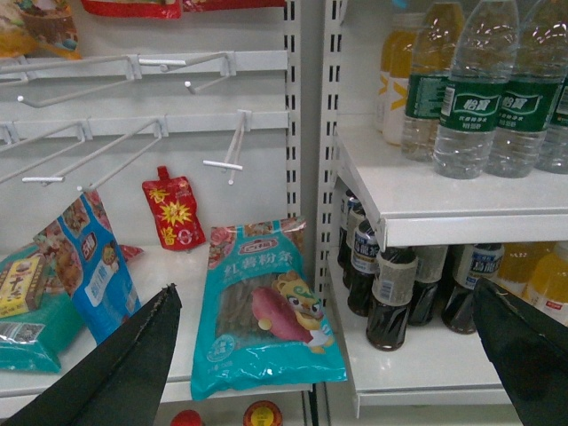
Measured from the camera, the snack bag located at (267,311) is 53.0 centimeters away.
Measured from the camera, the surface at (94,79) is 59.1 centimeters away.
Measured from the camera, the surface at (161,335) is 8.6 centimeters away.
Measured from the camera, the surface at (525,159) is 44.0 centimeters away.
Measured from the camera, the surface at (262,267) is 62.0 centimeters away.
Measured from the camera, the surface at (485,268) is 54.3 centimeters away.
